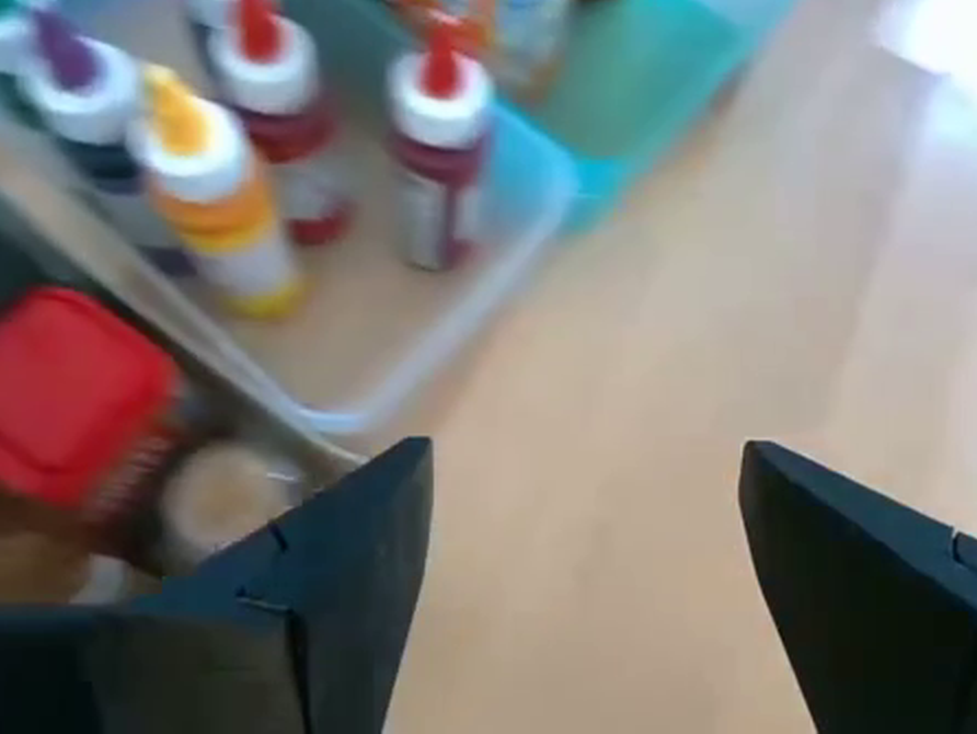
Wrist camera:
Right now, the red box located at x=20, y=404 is 154 mm from the gripper tips.
